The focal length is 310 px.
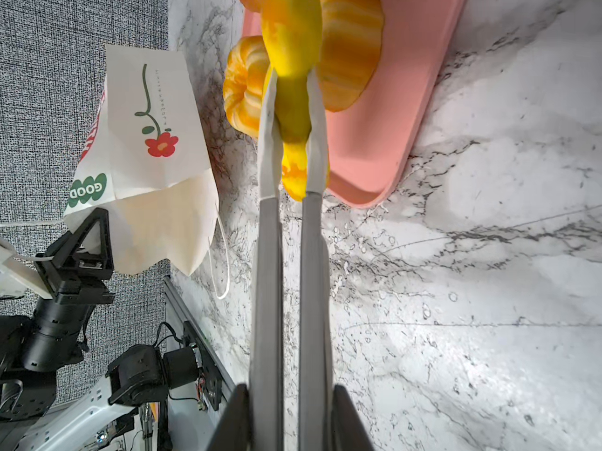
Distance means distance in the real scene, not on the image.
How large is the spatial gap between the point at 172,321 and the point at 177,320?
62 millimetres

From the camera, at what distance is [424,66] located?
196 millimetres

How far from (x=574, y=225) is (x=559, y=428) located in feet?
0.305

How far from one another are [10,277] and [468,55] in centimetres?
46.0

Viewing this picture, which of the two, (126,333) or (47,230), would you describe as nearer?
(47,230)

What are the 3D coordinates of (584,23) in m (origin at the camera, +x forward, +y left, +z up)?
(0.138, -0.123, 0.082)

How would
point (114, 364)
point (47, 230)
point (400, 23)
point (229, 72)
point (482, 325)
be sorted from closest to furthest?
point (482, 325) < point (400, 23) < point (229, 72) < point (114, 364) < point (47, 230)

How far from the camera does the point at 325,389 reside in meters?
0.081

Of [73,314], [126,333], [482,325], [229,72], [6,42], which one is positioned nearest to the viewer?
[482,325]

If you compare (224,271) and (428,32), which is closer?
(428,32)

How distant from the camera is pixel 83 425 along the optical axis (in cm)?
49.2

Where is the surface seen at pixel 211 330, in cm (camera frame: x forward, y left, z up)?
(56.3, 16.3, -17.7)

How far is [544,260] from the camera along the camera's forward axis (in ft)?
0.509

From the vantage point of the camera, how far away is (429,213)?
20.2cm

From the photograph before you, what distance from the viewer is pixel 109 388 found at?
0.504 meters

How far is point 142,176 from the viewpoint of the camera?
1.142 feet

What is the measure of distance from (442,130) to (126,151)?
1.086 feet

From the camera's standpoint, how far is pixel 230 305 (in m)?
0.484

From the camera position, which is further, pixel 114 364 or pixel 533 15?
pixel 114 364

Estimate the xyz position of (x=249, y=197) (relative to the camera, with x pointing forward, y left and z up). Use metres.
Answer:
(0.406, 0.067, 0.034)

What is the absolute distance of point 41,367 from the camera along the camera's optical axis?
0.380 metres

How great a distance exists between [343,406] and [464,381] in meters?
0.147

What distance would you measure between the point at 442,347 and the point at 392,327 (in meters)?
0.040
